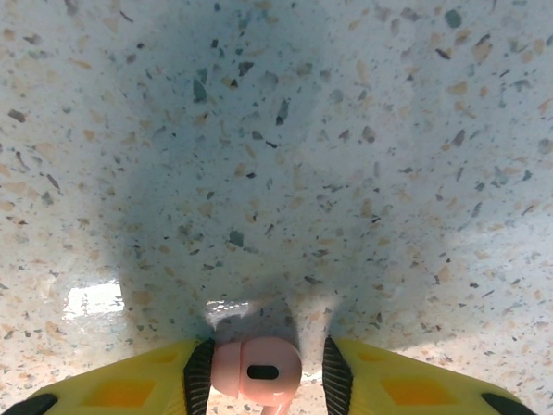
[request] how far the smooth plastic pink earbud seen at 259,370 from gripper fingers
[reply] about 8 millimeters
